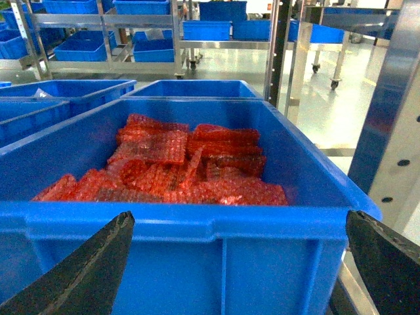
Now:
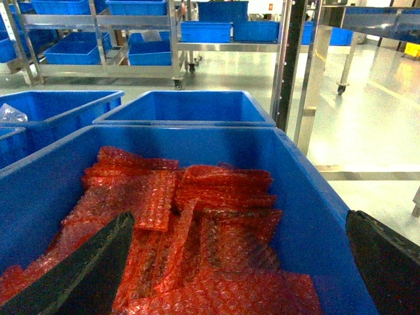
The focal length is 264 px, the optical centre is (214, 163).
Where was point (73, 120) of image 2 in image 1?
[100, 99]
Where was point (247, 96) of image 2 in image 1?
[244, 84]
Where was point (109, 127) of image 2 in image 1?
[134, 100]
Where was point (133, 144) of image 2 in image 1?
[153, 113]
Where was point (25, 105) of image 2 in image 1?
[51, 91]
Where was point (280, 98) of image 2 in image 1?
[271, 84]
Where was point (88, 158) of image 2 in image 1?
[119, 122]
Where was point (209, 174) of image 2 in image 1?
[213, 130]
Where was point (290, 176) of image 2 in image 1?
[271, 128]
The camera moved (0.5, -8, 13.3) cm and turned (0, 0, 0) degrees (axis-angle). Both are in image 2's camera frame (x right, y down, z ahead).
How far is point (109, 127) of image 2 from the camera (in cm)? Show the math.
Match in image 1: (134, 100)
Lens distortion: small
Corrected for the turn = (134, 100) rotated by (0, 0, 0) degrees = (134, 100)
Shift in y = 100 - 127 = -27 px
Pixels from centre = 100 - 163 = -63 px
Depth = (focal length * move down - pixels from centre * move ahead) / shift = (264 * (-8) - (-63) * 13.3) / (-27) = (-2112 - (-837.9)) / (-27) = -1274.1 / (-27) = 47.2 cm
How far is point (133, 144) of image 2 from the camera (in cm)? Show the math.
Match in image 1: (153, 113)
Lens distortion: small
Corrected for the turn = (153, 113) rotated by (0, 0, 0) degrees = (153, 113)
Shift in y = 113 - 144 = -31 px
Pixels from centre = 113 - 163 = -50 px
Depth = (focal length * move down - pixels from centre * move ahead) / shift = (264 * (-8) - (-50) * 13.3) / (-31) = (-2112 - (-665)) / (-31) = -1447 / (-31) = 46.7 cm
